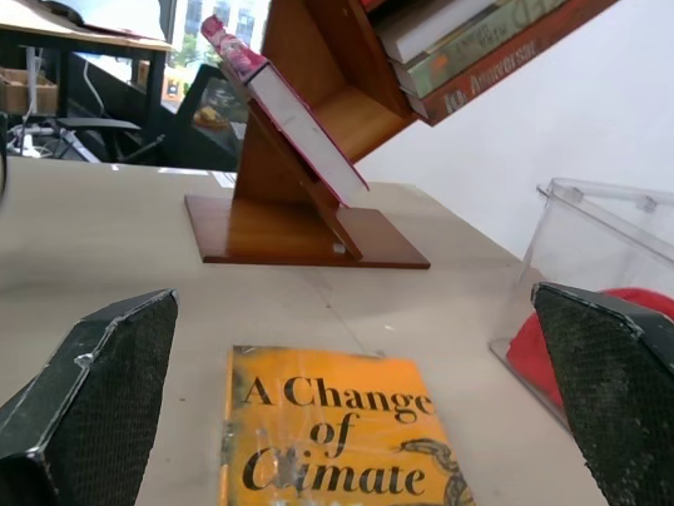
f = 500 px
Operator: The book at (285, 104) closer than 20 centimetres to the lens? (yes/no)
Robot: no
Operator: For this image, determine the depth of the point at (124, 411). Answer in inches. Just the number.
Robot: 2.9
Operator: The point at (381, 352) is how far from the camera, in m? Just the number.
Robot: 0.458
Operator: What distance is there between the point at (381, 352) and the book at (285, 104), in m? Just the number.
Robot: 0.238
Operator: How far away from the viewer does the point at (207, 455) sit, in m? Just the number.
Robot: 0.317
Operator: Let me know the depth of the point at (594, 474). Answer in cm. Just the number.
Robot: 8.4
